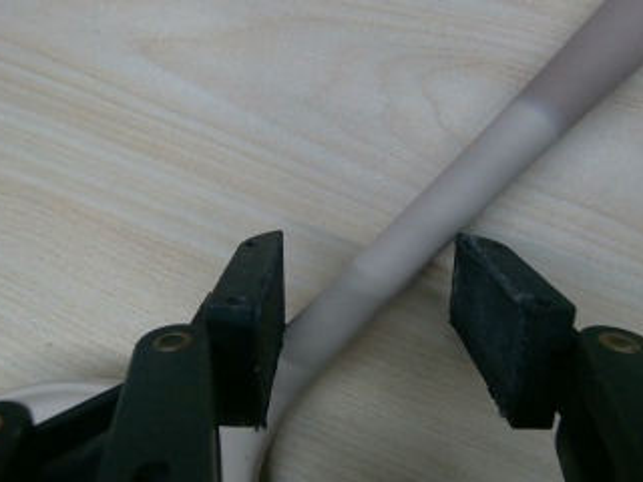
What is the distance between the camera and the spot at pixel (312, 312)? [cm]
9.6
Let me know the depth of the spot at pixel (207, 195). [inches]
5.0
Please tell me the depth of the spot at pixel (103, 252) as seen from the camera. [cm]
12.8
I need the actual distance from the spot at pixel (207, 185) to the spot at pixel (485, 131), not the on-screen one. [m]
0.078
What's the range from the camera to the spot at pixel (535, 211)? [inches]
4.5
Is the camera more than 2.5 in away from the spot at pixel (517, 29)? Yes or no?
yes
